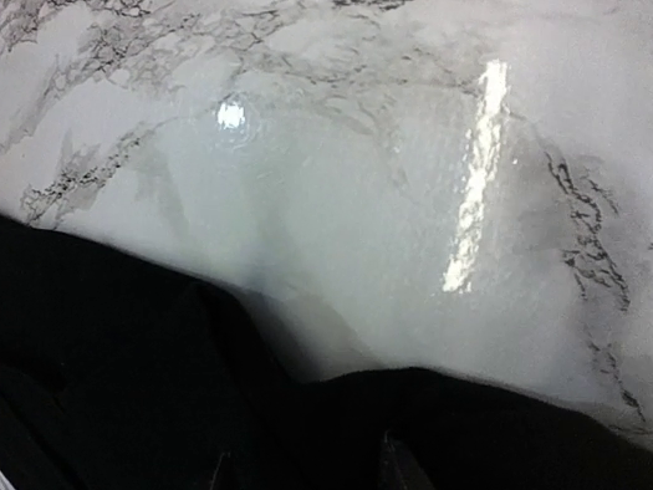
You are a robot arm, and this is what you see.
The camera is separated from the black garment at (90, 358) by 18.6cm.
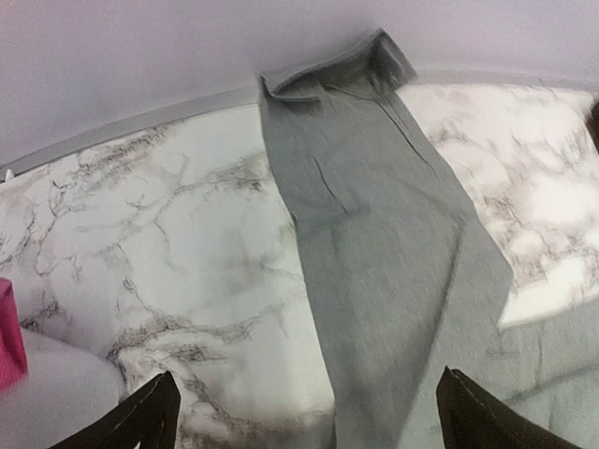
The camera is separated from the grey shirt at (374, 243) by 24.4cm.
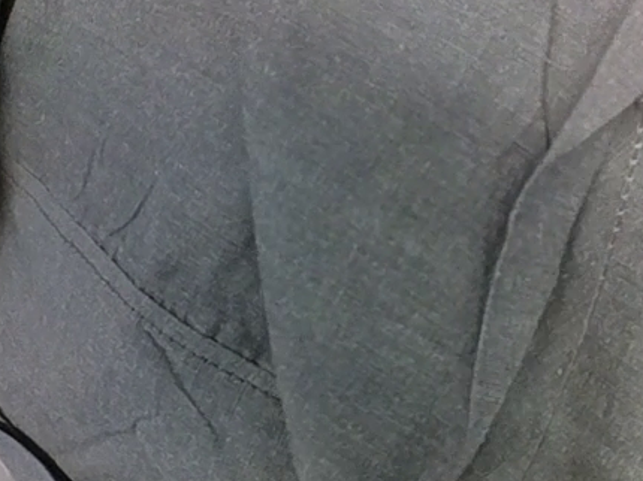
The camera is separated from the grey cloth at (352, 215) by 10.3cm.
